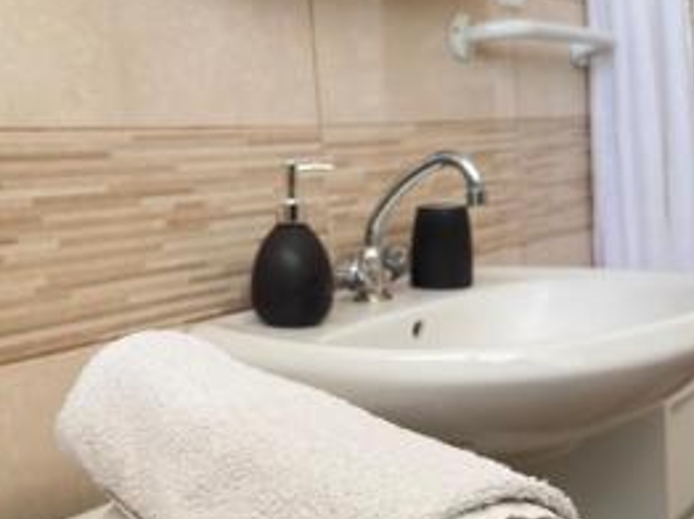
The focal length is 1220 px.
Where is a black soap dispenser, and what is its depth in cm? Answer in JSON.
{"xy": [292, 263], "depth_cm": 126.1}
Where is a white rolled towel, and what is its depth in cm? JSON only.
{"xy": [324, 517], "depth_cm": 69.3}
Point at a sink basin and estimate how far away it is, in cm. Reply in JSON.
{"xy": [504, 353], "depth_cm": 103.7}
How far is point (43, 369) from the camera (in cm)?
117.0
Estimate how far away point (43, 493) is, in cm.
117.5
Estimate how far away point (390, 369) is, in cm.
104.9
